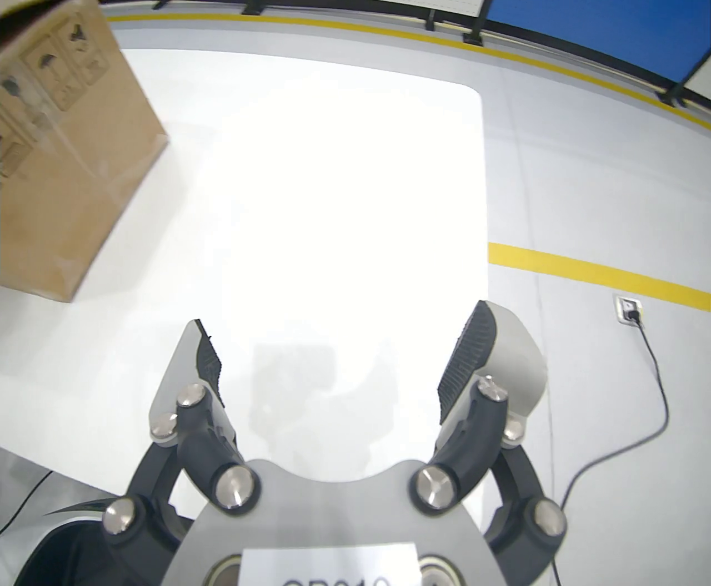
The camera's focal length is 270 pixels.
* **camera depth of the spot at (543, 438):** 0.777 m
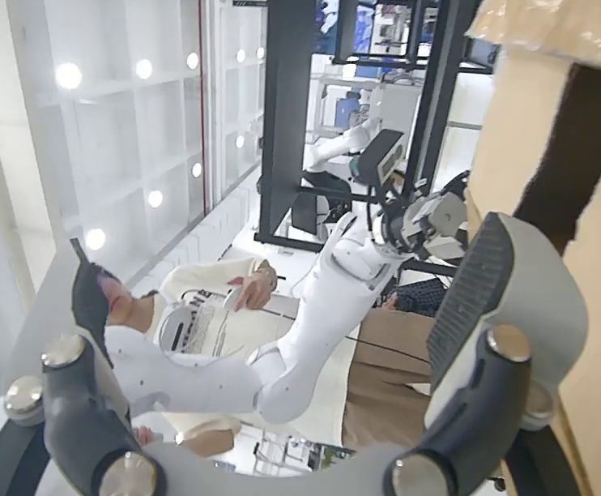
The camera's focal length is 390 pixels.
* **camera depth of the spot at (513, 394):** 0.070 m
